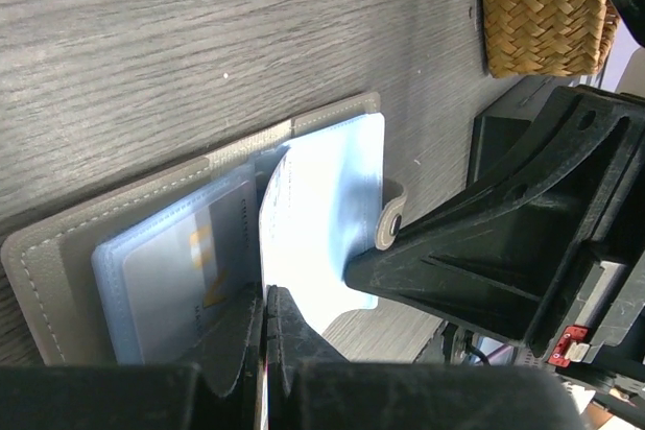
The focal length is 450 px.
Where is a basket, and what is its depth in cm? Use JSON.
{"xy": [551, 23], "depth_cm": 25.2}
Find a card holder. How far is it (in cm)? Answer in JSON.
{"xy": [47, 249], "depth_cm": 10.0}
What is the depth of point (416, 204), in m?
0.277
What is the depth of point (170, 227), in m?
0.114
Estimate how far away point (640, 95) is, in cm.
18.1
